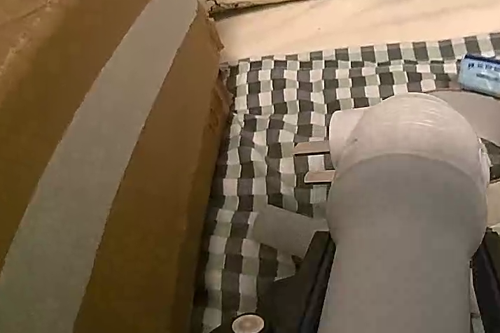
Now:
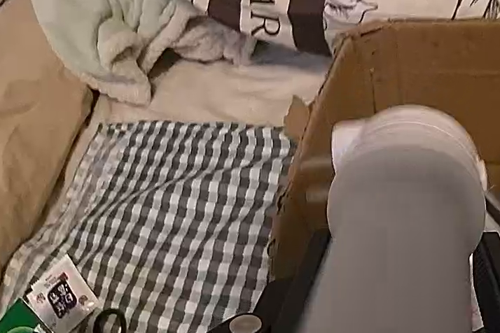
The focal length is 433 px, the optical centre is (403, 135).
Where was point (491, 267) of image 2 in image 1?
on the gripper
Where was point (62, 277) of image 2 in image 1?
out of view
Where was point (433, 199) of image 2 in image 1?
moved
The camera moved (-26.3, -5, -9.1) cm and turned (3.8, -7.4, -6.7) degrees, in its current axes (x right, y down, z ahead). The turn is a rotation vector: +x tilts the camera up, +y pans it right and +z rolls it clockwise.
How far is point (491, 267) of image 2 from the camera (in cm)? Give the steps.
In image 1: it moves with the camera, so can't triangulate
Estimated depth ≈ 9.8 cm
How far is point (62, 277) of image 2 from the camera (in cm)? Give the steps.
In image 1: out of view, so can't triangulate
Estimated depth ≈ 29.0 cm
